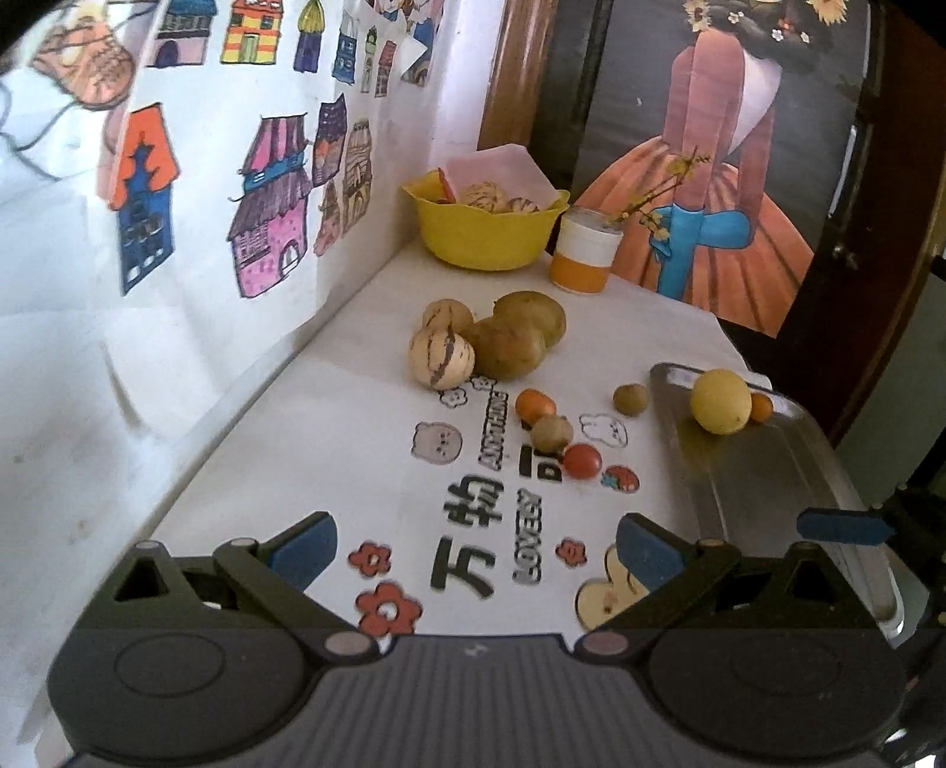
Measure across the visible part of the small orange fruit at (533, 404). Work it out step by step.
Actual size ≈ 2.5 cm
Edges: (517, 413), (549, 397)
Size in the image = √((549 - 517)² + (413 - 397)²) = 36 px
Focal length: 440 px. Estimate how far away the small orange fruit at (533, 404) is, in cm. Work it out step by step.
Distance from the camera = focal length × actual size / size in the image = 440 × 2.5 / 36 = 30.6 cm
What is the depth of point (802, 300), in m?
0.809
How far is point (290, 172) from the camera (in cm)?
22.2
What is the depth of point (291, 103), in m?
0.189
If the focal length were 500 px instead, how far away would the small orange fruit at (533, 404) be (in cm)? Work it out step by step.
Distance from the camera = focal length × actual size / size in the image = 500 × 2.5 / 36 = 34.7 cm
